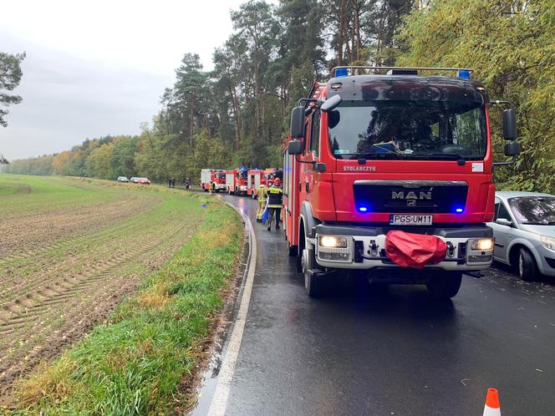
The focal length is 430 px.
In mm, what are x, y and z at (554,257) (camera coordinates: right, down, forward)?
(4761, 854, 7445)

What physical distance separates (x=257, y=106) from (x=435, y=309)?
48285 mm

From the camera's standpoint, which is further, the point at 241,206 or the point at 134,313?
the point at 241,206

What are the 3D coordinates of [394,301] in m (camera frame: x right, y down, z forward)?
(1.77, 1.41, 6.55)

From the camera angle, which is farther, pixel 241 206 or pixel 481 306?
pixel 241 206

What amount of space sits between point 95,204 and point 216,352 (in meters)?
29.9

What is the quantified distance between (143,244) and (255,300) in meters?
7.56

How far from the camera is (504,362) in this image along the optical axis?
4.36 metres

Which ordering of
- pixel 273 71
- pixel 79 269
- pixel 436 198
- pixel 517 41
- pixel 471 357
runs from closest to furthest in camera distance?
pixel 471 357
pixel 436 198
pixel 79 269
pixel 517 41
pixel 273 71

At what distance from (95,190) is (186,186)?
451 inches

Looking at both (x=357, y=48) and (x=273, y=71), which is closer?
(x=357, y=48)

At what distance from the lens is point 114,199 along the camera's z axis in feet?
125

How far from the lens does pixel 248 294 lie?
692 centimetres

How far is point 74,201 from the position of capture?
3378 centimetres

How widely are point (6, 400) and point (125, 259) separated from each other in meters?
7.16

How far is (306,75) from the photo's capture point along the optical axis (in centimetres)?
3666

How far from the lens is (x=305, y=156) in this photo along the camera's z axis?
271 inches

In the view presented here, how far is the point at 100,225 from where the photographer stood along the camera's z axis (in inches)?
709

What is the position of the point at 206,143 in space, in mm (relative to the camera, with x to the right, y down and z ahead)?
(-10998, -9969, 66688)

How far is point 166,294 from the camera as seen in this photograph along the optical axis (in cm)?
646

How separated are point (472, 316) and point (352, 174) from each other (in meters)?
2.61

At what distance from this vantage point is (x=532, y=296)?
7027 mm

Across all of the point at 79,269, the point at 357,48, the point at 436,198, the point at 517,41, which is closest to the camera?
the point at 436,198
